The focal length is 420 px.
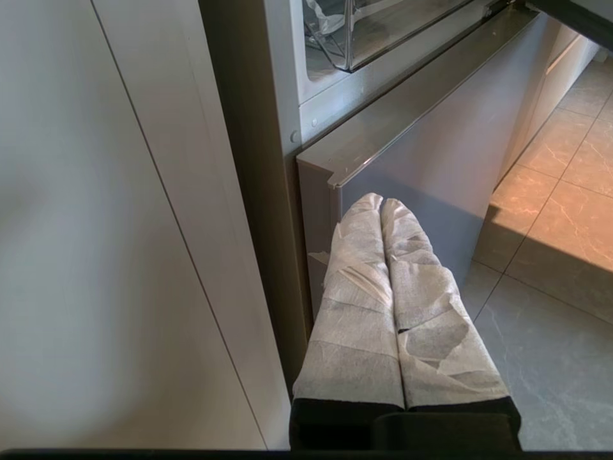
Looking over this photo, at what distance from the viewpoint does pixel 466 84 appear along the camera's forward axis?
0.493 m

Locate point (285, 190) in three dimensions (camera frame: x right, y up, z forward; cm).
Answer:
(-1.9, 3.7, 38.1)

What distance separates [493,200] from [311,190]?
1329 millimetres

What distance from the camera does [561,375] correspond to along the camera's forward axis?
1.021 meters

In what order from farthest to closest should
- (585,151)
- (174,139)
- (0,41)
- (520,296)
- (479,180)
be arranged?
(585,151), (520,296), (479,180), (174,139), (0,41)

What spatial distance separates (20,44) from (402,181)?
0.346m

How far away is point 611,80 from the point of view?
2107 millimetres

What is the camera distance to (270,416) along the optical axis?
2.049ft

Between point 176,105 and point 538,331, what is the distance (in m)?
1.177

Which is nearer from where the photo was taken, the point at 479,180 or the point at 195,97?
the point at 195,97

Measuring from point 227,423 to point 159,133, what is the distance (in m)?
0.392

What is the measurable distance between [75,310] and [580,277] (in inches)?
54.75

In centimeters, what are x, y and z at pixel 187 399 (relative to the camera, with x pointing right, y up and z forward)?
(-12.1, -17.3, 43.0)

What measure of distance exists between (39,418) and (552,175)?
1.780 meters

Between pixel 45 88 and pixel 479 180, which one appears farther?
pixel 479 180

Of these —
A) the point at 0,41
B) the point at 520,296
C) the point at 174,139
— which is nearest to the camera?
the point at 0,41

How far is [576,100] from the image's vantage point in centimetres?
197.7

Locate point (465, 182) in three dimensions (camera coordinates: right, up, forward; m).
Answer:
(0.273, 0.083, 0.693)

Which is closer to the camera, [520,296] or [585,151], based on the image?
[520,296]

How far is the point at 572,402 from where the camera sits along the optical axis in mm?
971

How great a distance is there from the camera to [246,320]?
45.8 cm

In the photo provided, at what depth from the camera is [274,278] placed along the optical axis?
47.5 centimetres

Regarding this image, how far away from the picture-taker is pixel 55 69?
0.209 m
